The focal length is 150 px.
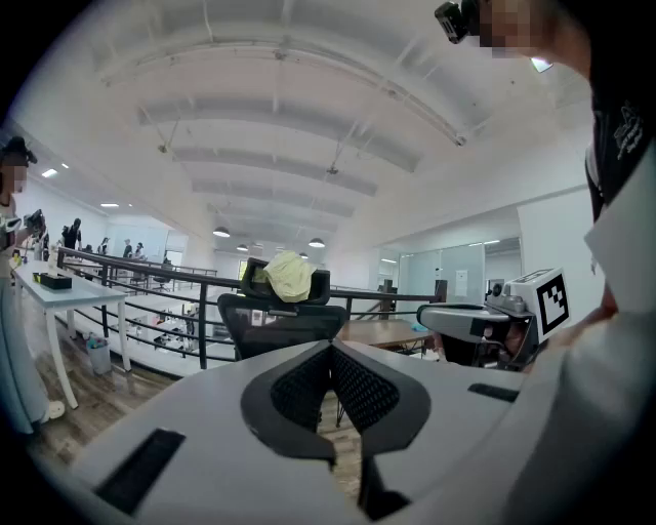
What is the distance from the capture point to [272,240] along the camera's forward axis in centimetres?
738.7

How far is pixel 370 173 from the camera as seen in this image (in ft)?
11.25

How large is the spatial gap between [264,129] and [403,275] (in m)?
5.82

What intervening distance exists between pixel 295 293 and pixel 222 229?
5.11 m

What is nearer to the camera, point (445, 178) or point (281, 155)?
point (445, 178)

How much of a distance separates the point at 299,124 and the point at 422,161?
2.47 m

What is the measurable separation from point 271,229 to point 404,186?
5.58 meters

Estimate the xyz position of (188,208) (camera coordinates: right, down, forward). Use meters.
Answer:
(-4.648, -1.804, 3.942)

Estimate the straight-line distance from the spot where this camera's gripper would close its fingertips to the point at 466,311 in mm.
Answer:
150

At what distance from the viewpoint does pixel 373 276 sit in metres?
4.86

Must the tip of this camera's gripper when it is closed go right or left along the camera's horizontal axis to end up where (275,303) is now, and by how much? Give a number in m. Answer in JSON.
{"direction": "left", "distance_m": 0.193}

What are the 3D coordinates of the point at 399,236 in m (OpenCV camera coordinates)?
(1.592, -0.598, 3.271)

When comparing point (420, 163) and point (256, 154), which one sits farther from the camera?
point (256, 154)

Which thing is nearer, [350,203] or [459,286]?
[459,286]

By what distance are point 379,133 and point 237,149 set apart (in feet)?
10.16

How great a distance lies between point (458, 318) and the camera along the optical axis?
13.5 cm

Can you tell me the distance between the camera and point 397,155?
2640mm

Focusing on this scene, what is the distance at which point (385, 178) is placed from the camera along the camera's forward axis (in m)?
3.53

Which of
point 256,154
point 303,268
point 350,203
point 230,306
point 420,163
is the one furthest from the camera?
point 350,203

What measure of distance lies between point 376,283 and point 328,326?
461.9 cm

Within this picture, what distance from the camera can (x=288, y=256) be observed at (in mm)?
444

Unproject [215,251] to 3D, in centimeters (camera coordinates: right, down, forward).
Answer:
(-560.0, -55.8, 672.0)

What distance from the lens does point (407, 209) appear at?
119.28 inches

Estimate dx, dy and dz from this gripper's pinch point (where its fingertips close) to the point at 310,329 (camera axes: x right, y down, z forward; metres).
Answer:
(-0.079, 0.209, 0.467)

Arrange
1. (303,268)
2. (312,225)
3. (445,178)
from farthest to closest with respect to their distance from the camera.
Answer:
(312,225), (445,178), (303,268)

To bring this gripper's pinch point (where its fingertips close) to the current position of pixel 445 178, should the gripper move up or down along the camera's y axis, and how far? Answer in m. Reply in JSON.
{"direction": "up", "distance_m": 1.510}

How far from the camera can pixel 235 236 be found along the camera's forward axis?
671.3 cm
